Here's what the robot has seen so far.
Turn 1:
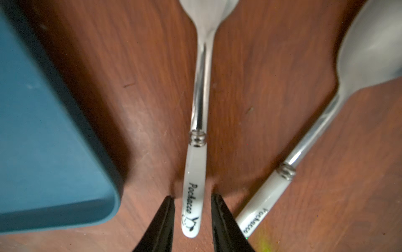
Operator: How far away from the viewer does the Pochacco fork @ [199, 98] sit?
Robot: 6.1 centimetres or so.
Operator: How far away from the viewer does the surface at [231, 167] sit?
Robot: I'd say 8.3 centimetres.
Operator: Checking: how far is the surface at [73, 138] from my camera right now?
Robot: Approximately 7.1 centimetres.
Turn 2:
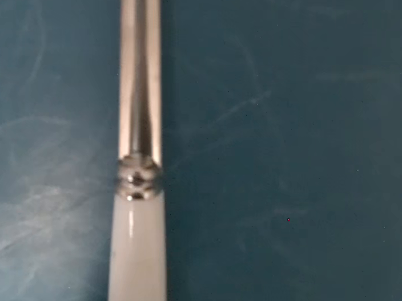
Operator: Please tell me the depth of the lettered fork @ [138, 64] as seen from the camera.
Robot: About 6.6 centimetres from the camera.
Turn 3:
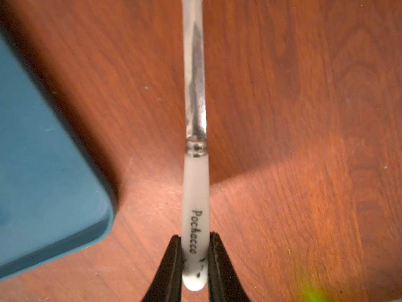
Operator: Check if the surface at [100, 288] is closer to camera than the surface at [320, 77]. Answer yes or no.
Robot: No.
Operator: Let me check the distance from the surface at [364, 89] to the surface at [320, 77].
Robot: ~2.6 centimetres
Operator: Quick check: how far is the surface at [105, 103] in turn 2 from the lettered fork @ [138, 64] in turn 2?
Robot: I'd say 1.0 centimetres.
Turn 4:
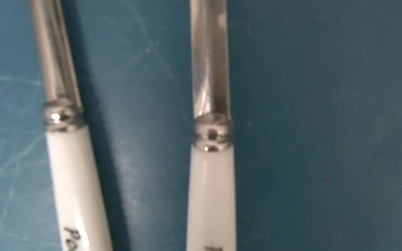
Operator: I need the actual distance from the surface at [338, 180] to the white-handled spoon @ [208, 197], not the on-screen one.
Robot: About 3.5 centimetres, straight-line.
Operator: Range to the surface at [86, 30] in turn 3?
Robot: 9.0 centimetres, roughly.
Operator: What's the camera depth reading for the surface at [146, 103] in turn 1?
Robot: Its depth is about 6.4 centimetres.
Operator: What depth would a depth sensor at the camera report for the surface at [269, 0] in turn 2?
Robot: Roughly 6.5 centimetres.
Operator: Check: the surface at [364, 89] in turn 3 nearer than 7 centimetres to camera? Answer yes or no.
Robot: No.
